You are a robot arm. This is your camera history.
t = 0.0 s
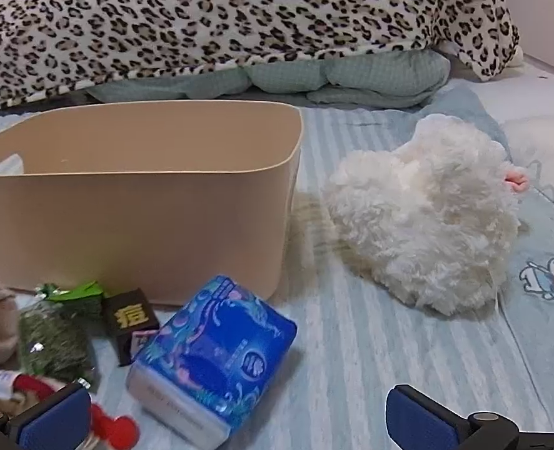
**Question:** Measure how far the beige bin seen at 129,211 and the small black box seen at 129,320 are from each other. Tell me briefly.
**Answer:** approx 73 mm

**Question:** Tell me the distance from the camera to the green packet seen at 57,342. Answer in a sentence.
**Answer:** The green packet seen at 57,342 sits about 268 mm away.

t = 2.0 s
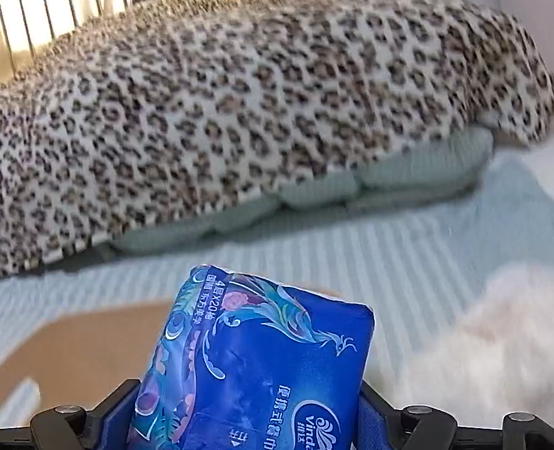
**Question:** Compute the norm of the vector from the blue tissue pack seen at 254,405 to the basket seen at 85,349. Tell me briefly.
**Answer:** Just about 368 mm.

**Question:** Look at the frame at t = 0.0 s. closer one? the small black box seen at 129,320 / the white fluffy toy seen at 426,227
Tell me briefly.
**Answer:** Going with the small black box.

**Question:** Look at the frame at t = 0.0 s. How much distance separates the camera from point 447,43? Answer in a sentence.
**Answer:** It's roughly 821 mm from the lens.

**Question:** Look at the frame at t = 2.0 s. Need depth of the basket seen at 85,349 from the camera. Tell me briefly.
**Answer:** Depth: 419 mm.

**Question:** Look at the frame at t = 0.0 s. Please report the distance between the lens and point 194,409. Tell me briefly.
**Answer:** Somewhere near 232 mm.

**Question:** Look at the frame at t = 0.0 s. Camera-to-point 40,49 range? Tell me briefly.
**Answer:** Estimated at 735 mm.

